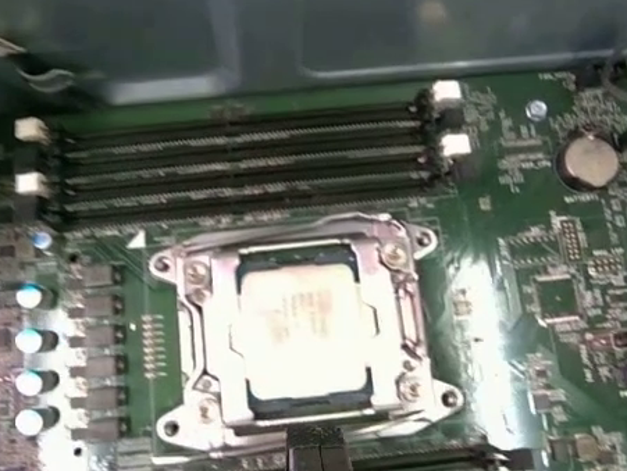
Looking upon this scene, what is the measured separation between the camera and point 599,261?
8.11 inches

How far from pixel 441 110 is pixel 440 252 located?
5.1 cm

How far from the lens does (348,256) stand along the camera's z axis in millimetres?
194

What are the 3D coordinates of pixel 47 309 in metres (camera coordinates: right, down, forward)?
(-0.093, 0.026, 0.188)

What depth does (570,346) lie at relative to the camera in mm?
198

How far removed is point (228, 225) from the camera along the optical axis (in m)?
0.198

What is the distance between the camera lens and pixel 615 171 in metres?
0.207

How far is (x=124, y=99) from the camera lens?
0.675 ft

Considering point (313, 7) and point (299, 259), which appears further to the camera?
point (299, 259)

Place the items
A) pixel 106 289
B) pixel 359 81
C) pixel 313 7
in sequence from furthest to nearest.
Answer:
pixel 359 81 > pixel 106 289 > pixel 313 7

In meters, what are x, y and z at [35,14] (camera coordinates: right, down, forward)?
(-0.081, -0.065, 0.156)

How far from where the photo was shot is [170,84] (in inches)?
8.02

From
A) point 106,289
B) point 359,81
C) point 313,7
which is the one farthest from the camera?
point 359,81

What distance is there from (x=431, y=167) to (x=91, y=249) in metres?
0.126

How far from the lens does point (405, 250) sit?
197 mm

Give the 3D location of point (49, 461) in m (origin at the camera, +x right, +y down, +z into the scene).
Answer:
(-0.088, 0.075, 0.178)

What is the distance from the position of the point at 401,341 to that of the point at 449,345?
1.9 centimetres

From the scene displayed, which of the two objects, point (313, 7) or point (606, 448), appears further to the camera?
point (606, 448)

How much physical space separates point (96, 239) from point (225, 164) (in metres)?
0.054

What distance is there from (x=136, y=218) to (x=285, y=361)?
0.074m

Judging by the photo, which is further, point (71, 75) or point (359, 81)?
point (359, 81)

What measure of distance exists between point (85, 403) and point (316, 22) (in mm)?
146

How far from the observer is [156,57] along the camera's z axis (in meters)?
0.186
